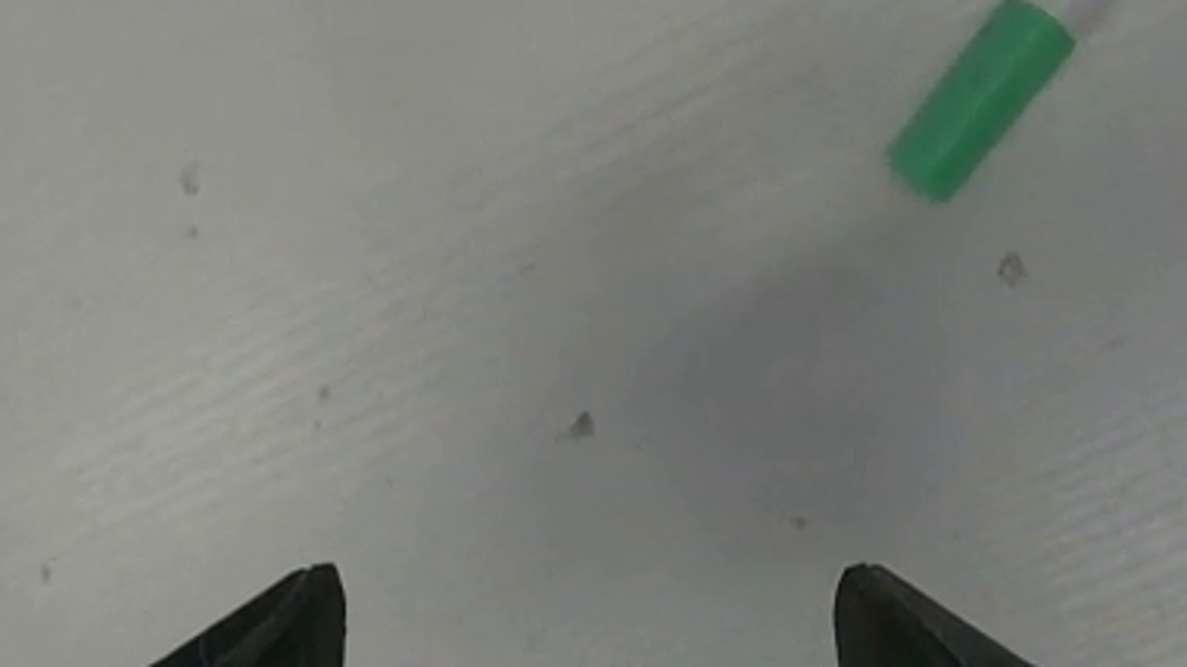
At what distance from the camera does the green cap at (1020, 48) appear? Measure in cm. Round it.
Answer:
19 centimetres from the camera.
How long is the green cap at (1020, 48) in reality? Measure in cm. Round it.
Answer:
It comes to about 3 centimetres.
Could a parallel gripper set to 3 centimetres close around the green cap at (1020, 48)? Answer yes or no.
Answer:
Yes.
